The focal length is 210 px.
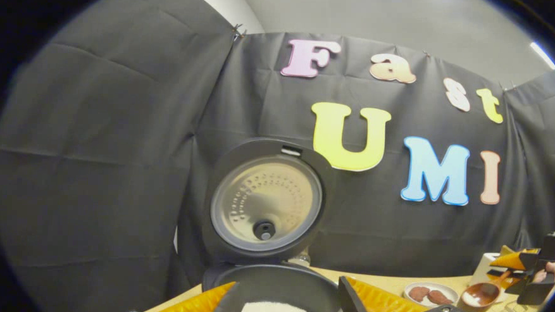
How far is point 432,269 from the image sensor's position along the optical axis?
1.914ft

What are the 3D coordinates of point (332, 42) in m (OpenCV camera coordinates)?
(0.313, -0.799, 1.021)

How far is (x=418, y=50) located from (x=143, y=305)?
2.015 meters

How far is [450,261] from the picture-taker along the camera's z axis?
56.2 cm

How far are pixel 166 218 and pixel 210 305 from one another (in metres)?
0.743

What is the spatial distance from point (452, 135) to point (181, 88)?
1296 millimetres

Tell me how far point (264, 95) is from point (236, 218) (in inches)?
30.30

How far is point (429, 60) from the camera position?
2.699ft

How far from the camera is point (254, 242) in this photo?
0.357 meters

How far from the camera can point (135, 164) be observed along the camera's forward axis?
597mm

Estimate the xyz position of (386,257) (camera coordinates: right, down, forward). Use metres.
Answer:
(0.464, 0.476, 0.664)

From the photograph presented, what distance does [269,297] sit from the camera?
316 millimetres

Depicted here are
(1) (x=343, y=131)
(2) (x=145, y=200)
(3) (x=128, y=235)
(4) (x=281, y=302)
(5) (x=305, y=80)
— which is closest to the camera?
(4) (x=281, y=302)

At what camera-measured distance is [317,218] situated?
0.387 m

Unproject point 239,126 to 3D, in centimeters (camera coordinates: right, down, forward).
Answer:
(-17.3, -15.3, 90.3)

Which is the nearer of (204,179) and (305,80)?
(204,179)

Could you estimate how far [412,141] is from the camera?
0.753 meters

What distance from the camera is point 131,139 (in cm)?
58.8

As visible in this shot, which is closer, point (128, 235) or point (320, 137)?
point (128, 235)

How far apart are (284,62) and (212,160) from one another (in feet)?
2.325

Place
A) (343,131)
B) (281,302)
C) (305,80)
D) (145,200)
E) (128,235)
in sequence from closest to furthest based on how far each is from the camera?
(281,302) < (128,235) < (145,200) < (343,131) < (305,80)

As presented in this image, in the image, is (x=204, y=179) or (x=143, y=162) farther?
(x=204, y=179)

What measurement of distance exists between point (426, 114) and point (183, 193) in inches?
47.17
